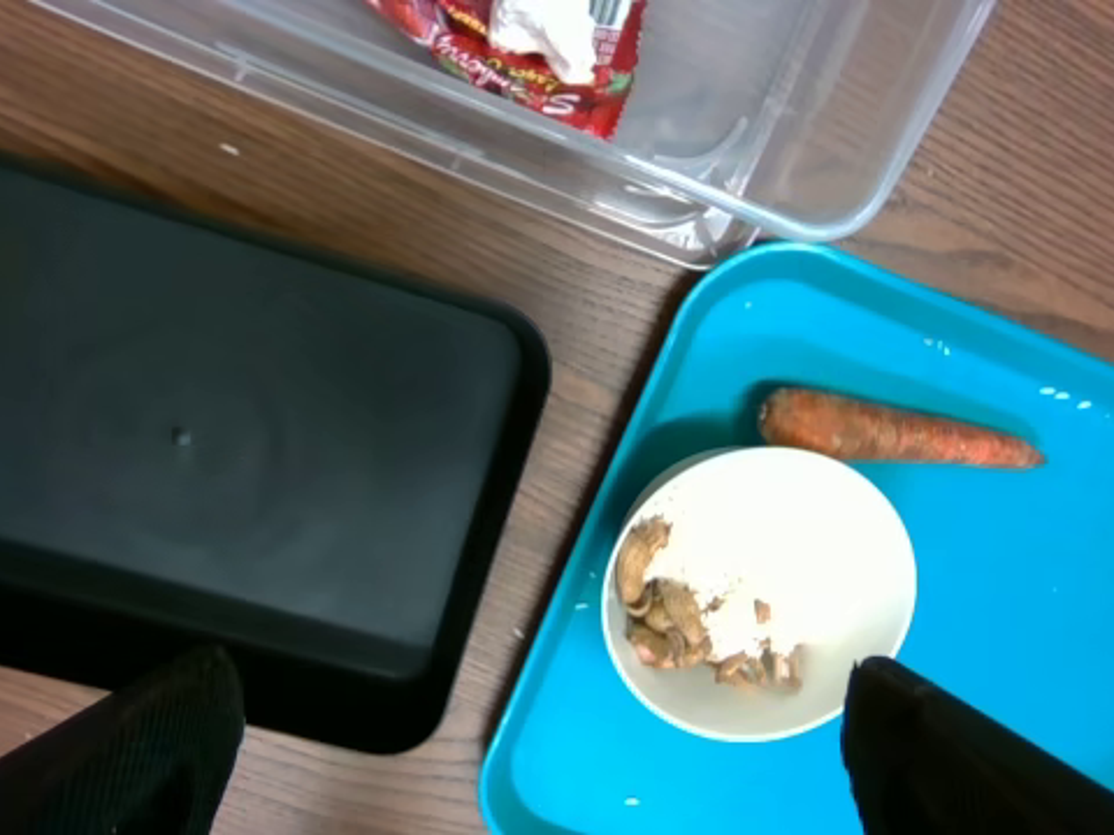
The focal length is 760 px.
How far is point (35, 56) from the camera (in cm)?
27.6
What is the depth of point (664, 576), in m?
0.305
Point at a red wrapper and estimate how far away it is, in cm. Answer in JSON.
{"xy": [479, 61], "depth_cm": 25.3}
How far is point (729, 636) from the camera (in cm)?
31.1
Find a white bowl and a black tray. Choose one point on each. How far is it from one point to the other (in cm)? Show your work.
White bowl: pixel (771, 499), depth ≈ 30.2 cm
Black tray: pixel (75, 518), depth ≈ 31.3 cm
Difference in the image plane ≈ 28.7 cm
Depth difference = 31.3 - 30.2 = 1.1 cm
Straight-line distance = sqrt(difference in the image plane^2 + depth difference^2) = sqrt(28.7^2 + 1.1^2) = 28.7 cm
